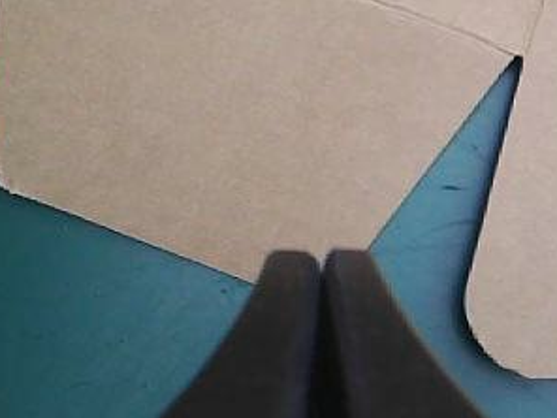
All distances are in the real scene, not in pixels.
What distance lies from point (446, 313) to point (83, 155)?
4.51 inches

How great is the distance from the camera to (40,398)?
27.1 centimetres

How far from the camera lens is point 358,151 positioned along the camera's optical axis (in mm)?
273

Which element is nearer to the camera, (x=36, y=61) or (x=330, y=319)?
(x=330, y=319)

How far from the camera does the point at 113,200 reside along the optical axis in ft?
0.902

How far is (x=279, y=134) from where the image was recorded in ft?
0.902

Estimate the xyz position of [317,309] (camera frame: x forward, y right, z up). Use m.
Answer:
(0.104, 0.004, -0.011)

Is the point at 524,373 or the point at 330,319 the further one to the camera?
the point at 524,373

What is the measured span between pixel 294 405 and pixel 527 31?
21.5cm

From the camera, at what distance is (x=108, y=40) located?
0.280 metres

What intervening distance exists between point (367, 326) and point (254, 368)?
0.55 inches

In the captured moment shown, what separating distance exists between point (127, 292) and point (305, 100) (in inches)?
2.97

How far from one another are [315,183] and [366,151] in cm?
1.8

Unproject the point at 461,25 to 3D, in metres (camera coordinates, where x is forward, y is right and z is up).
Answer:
(0.277, 0.056, 0.055)

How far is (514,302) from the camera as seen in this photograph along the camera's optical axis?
267 mm

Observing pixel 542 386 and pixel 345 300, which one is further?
pixel 542 386

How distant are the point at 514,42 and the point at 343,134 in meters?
0.059

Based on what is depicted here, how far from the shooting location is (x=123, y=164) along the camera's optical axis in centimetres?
27.6

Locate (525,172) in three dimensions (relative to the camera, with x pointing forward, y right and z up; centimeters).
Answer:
(27.1, 7.2, 1.1)

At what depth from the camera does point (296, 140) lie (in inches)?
10.80

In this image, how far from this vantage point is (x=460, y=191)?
0.898 ft
